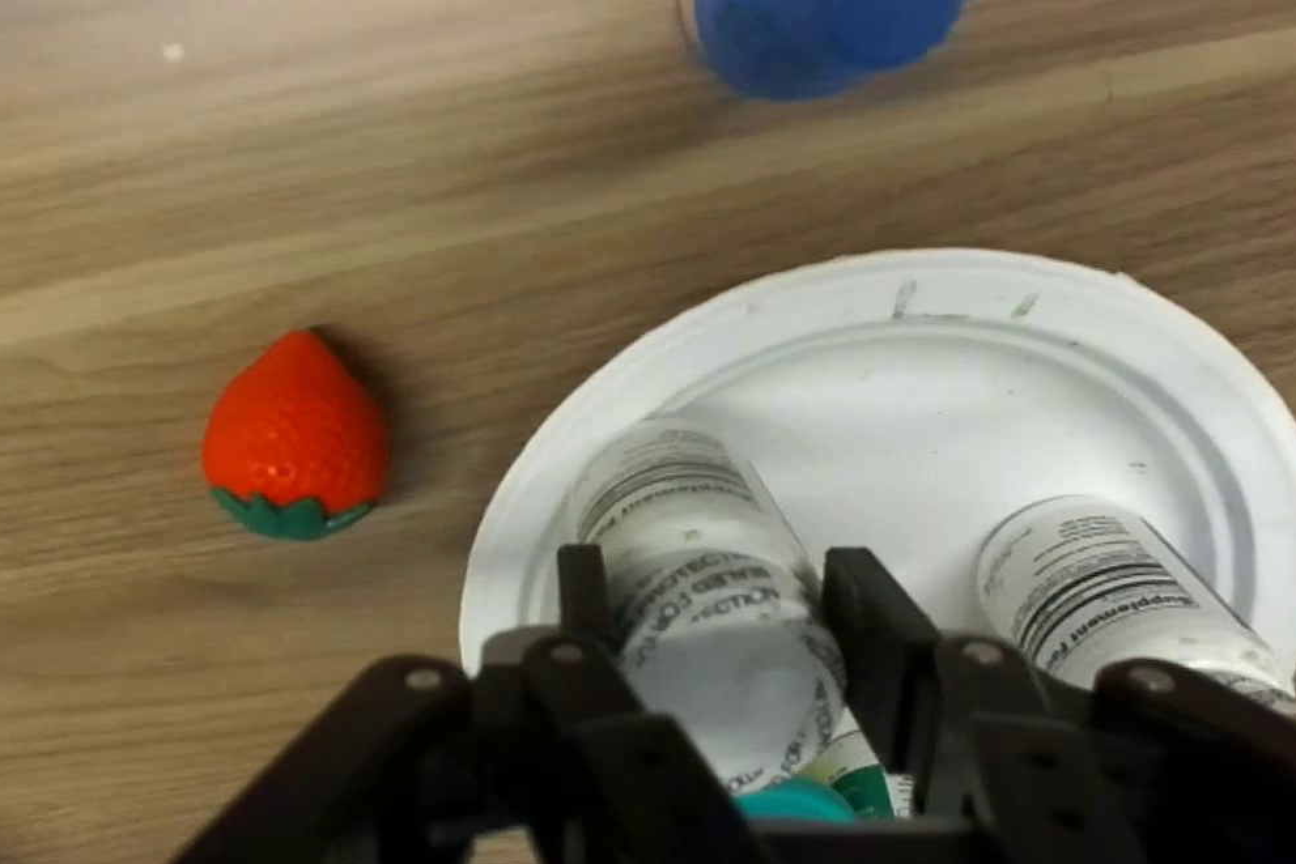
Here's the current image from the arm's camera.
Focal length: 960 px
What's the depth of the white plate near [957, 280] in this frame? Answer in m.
About 0.205 metres.
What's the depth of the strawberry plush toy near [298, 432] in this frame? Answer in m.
About 0.212 metres.
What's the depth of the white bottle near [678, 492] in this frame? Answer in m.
About 0.184 metres.
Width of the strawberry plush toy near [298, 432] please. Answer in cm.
Best guess: 4.3 centimetres.
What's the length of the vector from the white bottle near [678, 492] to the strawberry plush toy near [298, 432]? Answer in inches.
I get 3.4 inches.
